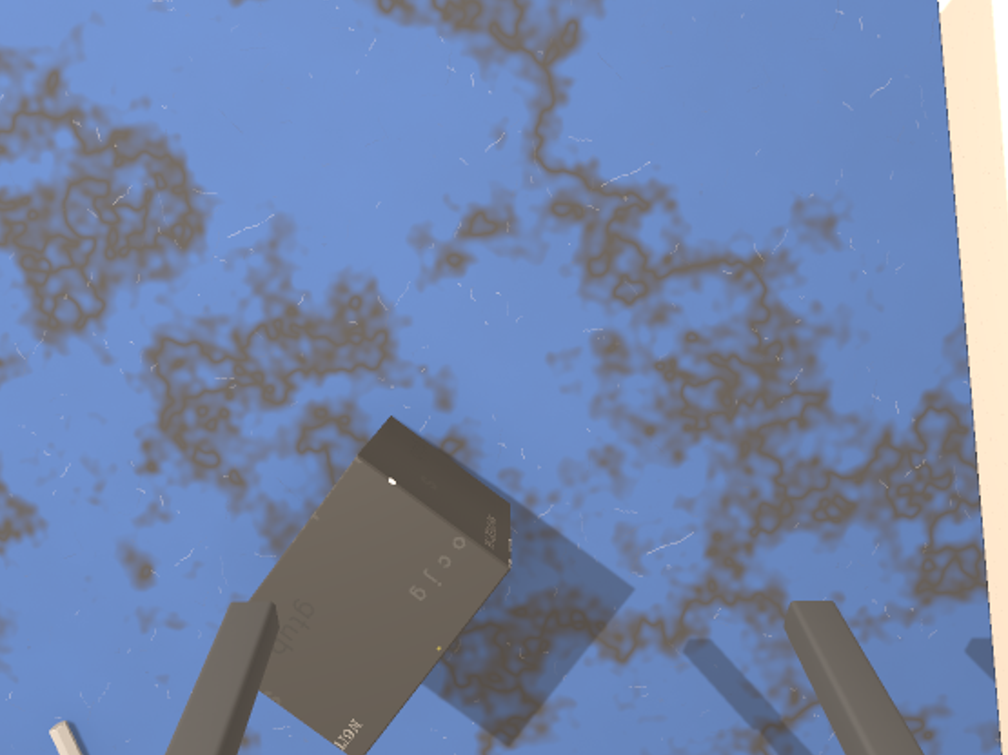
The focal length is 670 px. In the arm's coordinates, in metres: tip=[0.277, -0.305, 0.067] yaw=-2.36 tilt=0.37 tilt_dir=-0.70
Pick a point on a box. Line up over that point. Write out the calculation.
Box: at (380, 587)
Spot straight below the gripper: (518, 435)
Error right in the picture ~ -0.050 m
Error up in the picture ~ -0.039 m
Picture right, in the arm's axes = (cos(yaw), sin(yaw)) = (cos(-2.36), sin(-2.36)) = (-0.710, -0.704)
Picture up, in the arm's axes = (-sin(yaw), cos(yaw)) = (0.704, -0.710)
Move = error right * picture right + error up * picture up = -0.050 * (-0.710, -0.704) + (-0.039) * (0.704, -0.710) = (0.008, 0.063) m
Target = tip + move = (0.277, -0.305) + (0.008, 0.063) = (0.285, -0.242) m
Length of the move = sqrt(0.008**2 + 0.063**2) = 0.064 m
Lined up before moving (within 0.02 m)? 0.064 >= 0.02, so no
